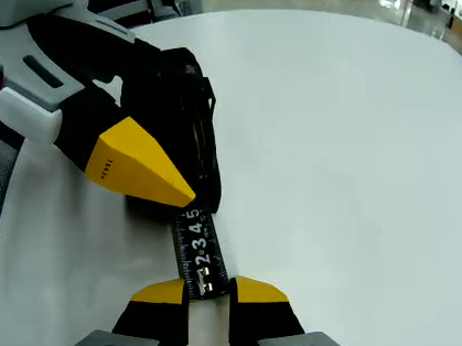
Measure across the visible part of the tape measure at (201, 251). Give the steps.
Real size ≈ 2.3 cm
Endpoints: (176, 259), (219, 247)
Apparent size = √((219 − 176)² + (259 − 247)²) = 45 px
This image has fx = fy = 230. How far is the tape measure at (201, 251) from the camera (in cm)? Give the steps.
Distance = focal length × real size / apparent size = 230 × 2.3 / 45 = 11.8 cm
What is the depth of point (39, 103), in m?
0.075
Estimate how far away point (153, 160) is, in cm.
9.7
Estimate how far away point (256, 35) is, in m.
0.301
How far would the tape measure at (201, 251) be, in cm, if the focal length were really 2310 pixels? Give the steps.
Distance = focal length × real size / apparent size = 2310 × 2.3 / 45 = 118.1 cm
